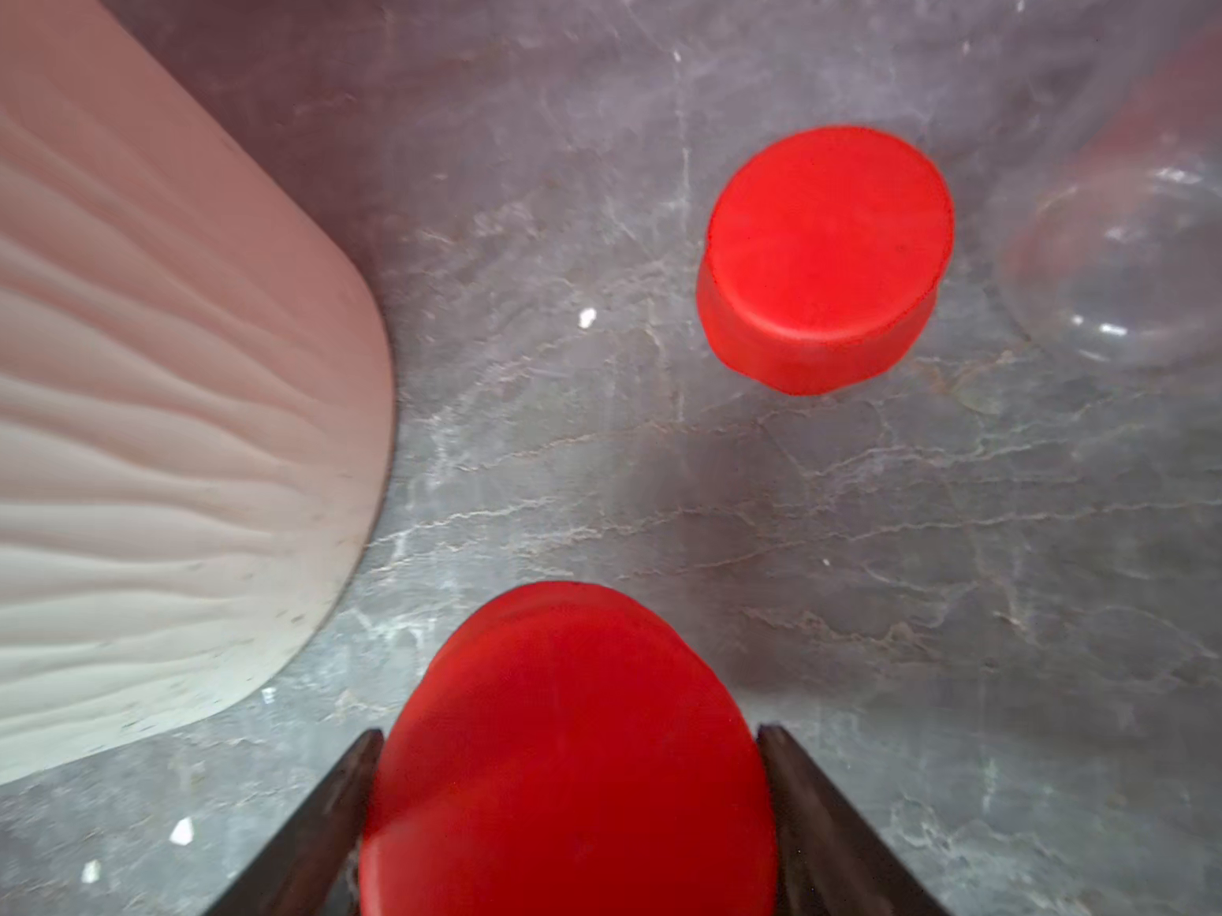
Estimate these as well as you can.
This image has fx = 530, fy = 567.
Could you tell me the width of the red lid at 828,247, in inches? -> roughly 2.5 inches
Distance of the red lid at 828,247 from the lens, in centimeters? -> Maybe 14.7 centimeters.
